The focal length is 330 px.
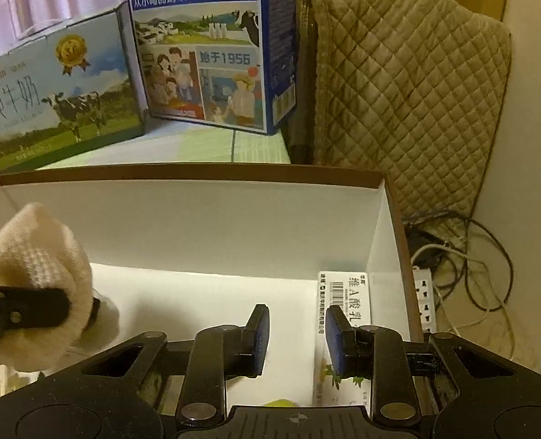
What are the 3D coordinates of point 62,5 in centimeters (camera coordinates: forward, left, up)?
(96.6, 84.7, 85.3)

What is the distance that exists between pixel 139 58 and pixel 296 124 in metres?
0.272

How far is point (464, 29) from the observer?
45.0 cm

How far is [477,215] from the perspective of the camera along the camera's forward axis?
2.290 ft

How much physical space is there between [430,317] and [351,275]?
349 millimetres

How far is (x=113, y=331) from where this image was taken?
256 millimetres

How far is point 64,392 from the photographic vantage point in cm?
5.5

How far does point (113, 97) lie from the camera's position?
422 millimetres

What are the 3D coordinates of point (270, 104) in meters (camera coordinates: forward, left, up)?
(0.422, 0.001, 0.148)

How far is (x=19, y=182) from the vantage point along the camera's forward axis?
0.792ft

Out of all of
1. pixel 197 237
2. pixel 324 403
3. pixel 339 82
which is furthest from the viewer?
pixel 339 82

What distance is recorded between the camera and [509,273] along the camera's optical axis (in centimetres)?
58.7

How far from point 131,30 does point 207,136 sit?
0.652ft

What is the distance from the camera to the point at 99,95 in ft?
1.358

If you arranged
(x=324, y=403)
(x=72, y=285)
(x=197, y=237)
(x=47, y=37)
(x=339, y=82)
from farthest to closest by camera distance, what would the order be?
(x=339, y=82)
(x=47, y=37)
(x=197, y=237)
(x=324, y=403)
(x=72, y=285)

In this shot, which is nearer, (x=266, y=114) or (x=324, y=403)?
(x=324, y=403)

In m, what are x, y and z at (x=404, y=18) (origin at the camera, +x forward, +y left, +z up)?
(0.442, -0.204, 0.323)

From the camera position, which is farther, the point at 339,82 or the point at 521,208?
the point at 521,208

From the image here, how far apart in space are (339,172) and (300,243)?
6.7 centimetres

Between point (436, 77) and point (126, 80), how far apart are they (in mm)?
498

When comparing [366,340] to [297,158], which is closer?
[366,340]

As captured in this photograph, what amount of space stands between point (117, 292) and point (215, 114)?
28.5 centimetres

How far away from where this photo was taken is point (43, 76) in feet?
1.188
